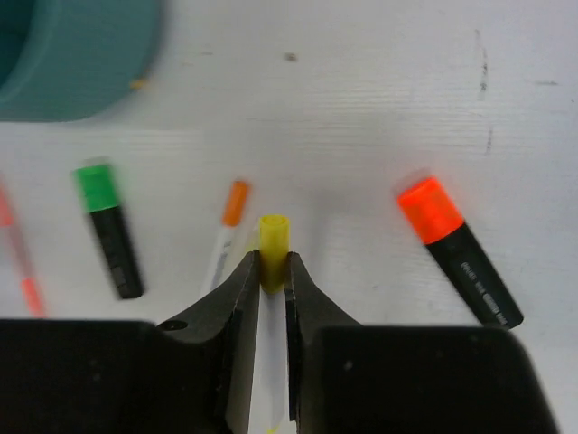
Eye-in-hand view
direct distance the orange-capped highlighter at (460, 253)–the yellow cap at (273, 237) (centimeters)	12.1
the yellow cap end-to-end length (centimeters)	3.3
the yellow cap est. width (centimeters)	1.1
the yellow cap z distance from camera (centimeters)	13.6
